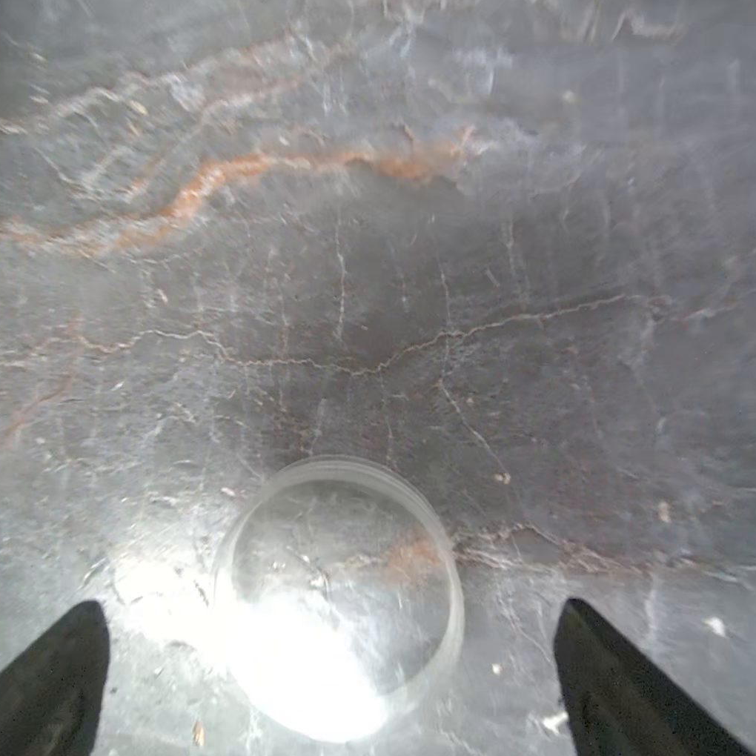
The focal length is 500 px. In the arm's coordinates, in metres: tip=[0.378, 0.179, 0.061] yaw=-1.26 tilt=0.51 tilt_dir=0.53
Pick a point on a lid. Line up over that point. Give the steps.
Lid: pixel (326, 535)
Where the gripper would land: (355, 558)
Error right in the image ≈ -0.008 m
Error up in the image ≈ 0.006 m
Image right, in the arm's axes = (cos(yaw), sin(yaw)) = (cos(-1.26), sin(-1.26)) = (0.306, -0.952)
Image up, in the arm's axes = (-sin(yaw), cos(yaw)) = (0.952, 0.306)
Move = error right · image right + error up · image up = -0.008 · (0.306, -0.952) + 0.006 · (0.952, 0.306) = (0.003, 0.009) m
Goal = tip + move = (0.378, 0.179) + (0.003, 0.009) = (0.381, 0.188) m
Distance to move = √(0.003² + 0.009²) = 0.009 m
Lined up before moving (within 0.02 m)? 0.009 < 0.02, so yes
